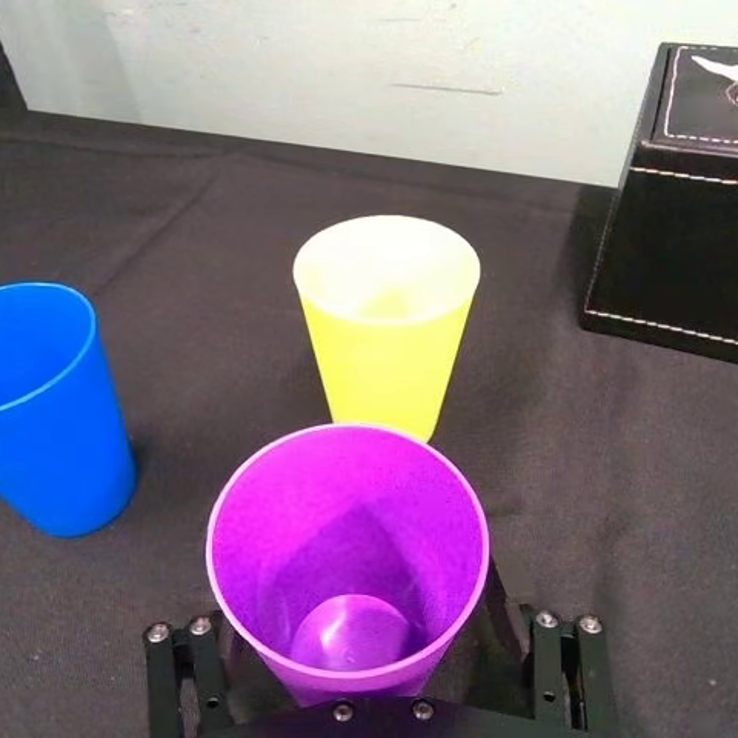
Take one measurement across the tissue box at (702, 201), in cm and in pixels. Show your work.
True size ≈ 15.3 cm
Endpoints: (697, 353), (708, 45)
Apparent size = sqrt((708 - 697)^2 + (353 - 45)^2) = 308 px
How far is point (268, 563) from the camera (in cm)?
17.0
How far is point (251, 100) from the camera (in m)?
0.75
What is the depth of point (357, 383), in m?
0.22
